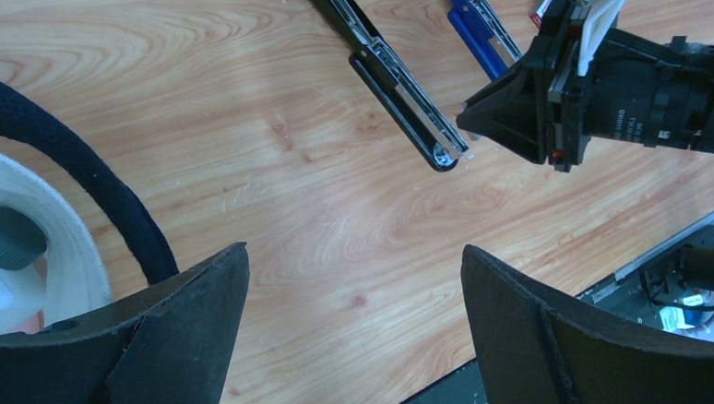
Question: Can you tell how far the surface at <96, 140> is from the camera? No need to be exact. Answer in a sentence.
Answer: It's about 29 centimeters away.

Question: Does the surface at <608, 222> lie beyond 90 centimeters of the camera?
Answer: No.

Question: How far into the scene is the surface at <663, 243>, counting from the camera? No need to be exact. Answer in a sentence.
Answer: It's 58 centimeters away.

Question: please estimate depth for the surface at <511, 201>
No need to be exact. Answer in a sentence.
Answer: I'd estimate 46 centimeters.

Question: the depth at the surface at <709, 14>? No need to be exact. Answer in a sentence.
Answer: It's 64 centimeters away.

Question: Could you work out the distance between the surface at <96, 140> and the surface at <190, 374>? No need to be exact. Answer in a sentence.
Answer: That's roughly 26 centimeters.

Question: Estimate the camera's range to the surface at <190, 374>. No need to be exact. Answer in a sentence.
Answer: It's about 10 centimeters away.

